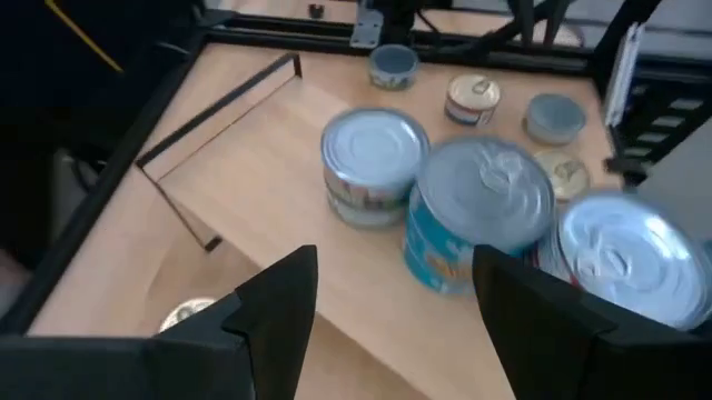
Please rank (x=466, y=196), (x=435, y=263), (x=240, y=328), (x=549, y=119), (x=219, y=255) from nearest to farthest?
(x=240, y=328) < (x=466, y=196) < (x=435, y=263) < (x=219, y=255) < (x=549, y=119)

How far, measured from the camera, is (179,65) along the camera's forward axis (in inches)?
25.72

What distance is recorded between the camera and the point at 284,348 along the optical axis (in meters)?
0.077

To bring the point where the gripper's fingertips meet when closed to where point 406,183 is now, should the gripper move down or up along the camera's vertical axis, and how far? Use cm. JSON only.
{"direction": "up", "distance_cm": 3.4}

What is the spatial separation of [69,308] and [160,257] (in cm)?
11.1

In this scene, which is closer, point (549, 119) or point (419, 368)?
point (419, 368)

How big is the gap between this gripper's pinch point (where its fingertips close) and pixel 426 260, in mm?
153

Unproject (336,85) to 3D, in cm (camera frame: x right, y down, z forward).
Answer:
(-4.0, -21.4, 64.5)

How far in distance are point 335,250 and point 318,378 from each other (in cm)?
16.9

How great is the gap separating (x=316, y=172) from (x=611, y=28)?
1.908ft

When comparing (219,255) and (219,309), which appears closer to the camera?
(219,309)

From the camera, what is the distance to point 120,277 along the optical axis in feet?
1.454

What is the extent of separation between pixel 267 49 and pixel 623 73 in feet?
2.061

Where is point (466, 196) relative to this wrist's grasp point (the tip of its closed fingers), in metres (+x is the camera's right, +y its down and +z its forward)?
(0.058, -0.024, 0.117)

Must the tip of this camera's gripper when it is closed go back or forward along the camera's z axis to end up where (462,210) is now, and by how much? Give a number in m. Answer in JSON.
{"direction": "forward", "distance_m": 0.111}

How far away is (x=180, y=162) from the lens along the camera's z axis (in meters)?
0.352

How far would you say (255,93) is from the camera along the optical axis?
39.3 cm

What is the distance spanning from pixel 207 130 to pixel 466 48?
0.505m

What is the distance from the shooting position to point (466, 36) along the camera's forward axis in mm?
687

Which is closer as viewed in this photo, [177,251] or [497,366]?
[497,366]

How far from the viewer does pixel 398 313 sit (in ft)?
0.922

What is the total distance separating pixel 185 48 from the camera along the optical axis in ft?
2.201

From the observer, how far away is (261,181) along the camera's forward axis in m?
0.347

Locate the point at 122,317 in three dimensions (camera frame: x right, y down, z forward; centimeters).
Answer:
(-27.6, 13.2, 41.7)

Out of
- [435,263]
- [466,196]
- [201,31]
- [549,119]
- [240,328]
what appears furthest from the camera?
[201,31]

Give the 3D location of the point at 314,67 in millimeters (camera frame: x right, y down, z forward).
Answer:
(-83, -256, 671)

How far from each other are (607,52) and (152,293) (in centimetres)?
79.4
